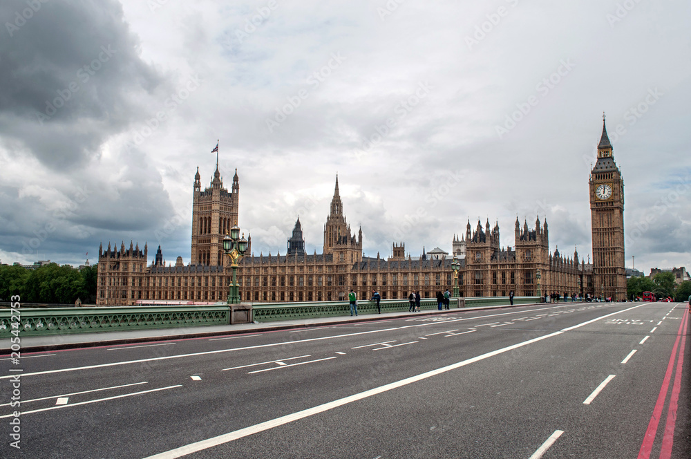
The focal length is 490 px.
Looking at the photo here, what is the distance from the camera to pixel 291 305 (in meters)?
28.8

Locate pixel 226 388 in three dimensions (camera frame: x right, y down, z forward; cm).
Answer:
(-239, 319, 991)

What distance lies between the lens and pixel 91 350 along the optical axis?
15648 millimetres

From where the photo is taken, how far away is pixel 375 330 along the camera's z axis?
23.0 meters

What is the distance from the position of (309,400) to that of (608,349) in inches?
471

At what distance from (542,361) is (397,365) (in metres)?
4.17

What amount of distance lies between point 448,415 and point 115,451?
16.4 feet

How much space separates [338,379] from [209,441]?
4.41 meters

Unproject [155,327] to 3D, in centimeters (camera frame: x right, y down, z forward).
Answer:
(-833, 429, 2161)

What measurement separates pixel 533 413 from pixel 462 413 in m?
1.20

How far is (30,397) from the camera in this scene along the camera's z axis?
9117 millimetres

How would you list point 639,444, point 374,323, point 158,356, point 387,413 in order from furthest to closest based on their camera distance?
point 374,323 > point 158,356 > point 387,413 > point 639,444

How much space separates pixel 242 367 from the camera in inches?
487

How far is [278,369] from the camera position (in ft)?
39.7

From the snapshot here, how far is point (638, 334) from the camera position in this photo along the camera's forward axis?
21656 millimetres

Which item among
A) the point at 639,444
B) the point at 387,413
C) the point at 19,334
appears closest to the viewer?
the point at 639,444

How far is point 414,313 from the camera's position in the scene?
37219mm

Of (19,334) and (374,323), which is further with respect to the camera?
(374,323)

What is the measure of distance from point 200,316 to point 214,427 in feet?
55.3

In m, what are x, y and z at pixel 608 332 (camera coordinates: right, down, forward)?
(11.81, 4.64, 22.09)

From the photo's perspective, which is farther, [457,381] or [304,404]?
[457,381]

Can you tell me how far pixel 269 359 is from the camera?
541 inches

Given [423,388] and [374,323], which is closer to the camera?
[423,388]
